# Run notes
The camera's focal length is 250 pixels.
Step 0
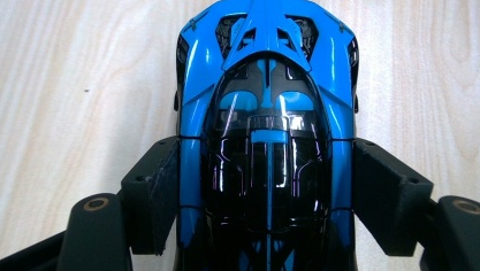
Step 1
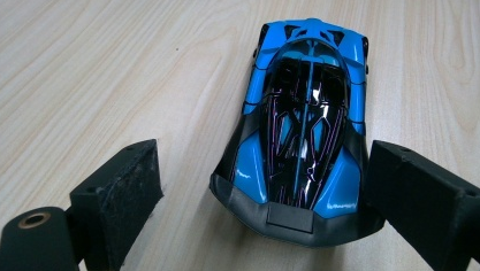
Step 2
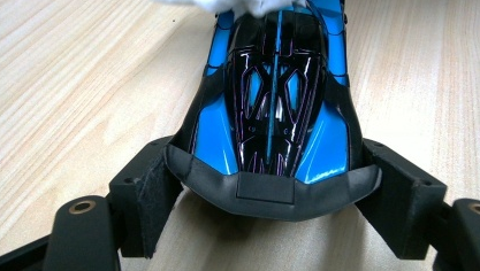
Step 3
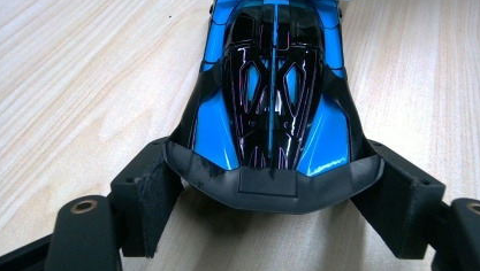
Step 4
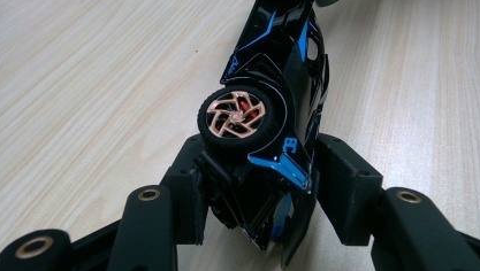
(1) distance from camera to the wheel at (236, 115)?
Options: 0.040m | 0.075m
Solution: 0.075m
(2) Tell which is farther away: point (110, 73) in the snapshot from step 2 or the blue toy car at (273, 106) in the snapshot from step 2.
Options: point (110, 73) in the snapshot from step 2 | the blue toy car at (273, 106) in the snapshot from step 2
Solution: point (110, 73) in the snapshot from step 2
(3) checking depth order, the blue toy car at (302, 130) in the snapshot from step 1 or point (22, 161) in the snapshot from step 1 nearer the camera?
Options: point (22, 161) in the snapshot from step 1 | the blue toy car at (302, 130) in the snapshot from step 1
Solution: the blue toy car at (302, 130) in the snapshot from step 1
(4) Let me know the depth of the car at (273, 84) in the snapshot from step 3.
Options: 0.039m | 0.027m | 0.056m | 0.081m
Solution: 0.081m
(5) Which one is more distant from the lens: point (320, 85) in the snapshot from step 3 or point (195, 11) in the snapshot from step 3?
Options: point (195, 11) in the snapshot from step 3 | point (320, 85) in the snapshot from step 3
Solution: point (195, 11) in the snapshot from step 3
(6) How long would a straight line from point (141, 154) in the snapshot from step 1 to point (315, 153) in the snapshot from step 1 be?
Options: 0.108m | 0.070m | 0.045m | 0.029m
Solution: 0.070m
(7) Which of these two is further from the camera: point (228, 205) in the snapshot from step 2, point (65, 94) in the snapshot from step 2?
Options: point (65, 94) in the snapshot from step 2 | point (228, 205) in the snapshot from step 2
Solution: point (65, 94) in the snapshot from step 2
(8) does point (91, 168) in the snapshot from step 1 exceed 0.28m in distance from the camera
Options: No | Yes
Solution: No
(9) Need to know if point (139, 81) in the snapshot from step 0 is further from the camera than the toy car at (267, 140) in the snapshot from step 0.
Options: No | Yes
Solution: Yes
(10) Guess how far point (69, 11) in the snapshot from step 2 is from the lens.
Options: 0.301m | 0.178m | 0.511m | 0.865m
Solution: 0.178m
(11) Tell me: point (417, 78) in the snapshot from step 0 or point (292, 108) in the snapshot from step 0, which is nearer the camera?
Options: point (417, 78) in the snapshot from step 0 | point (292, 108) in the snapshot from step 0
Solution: point (292, 108) in the snapshot from step 0
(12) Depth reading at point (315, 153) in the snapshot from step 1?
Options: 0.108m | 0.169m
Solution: 0.108m
